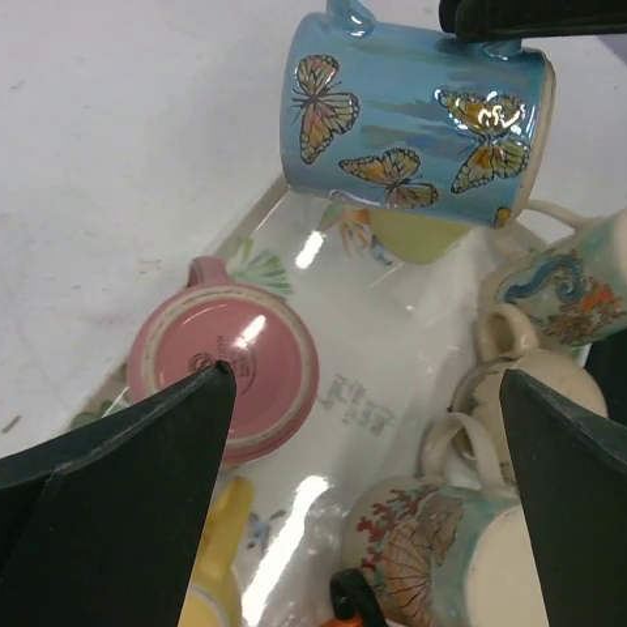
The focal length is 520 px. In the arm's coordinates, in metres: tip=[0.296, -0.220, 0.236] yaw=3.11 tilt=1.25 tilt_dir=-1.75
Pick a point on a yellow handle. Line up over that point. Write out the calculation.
Yellow handle: pixel (229, 515)
Spot straight below the gripper: (288, 421)
Error right in the image ~ -0.015 m
Error up in the image ~ -0.042 m
Image right, in the arm's axes = (cos(yaw), sin(yaw)) = (cos(3.11), sin(3.11)) = (-1.000, 0.032)
Image up, in the arm's axes = (-sin(yaw), cos(yaw)) = (-0.032, -1.000)
Move = error right * image right + error up * image up = -0.015 * (-1.000, 0.032) + (-0.042) * (-0.032, -1.000) = (0.016, 0.042) m
Goal = tip + move = (0.296, -0.220) + (0.016, 0.042) = (0.312, -0.178) m
Length of the move = sqrt(0.016**2 + 0.042**2) = 0.045 m
Lined up already (within 0.02 m)? 0.045 >= 0.02, so no
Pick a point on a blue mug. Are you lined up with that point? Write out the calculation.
Blue mug: pixel (402, 118)
Spot straight below the gripper: (288, 421)
Error right in the image ~ 0.023 m
Error up in the image ~ 0.118 m
Image right, in the arm's axes = (cos(yaw), sin(yaw)) = (cos(3.11), sin(3.11)) = (-1.000, 0.032)
Image up, in the arm's axes = (-sin(yaw), cos(yaw)) = (-0.032, -1.000)
Move = error right * image right + error up * image up = 0.023 * (-1.000, 0.032) + 0.118 * (-0.032, -1.000) = (-0.027, -0.117) m
Goal = tip + move = (0.296, -0.220) + (-0.027, -0.117) = (0.269, -0.337) m
Length of the move = sqrt((-0.027)**2 + (-0.117)**2) = 0.120 m
Lined up (within 0.02 m)? 0.120 >= 0.02, so no
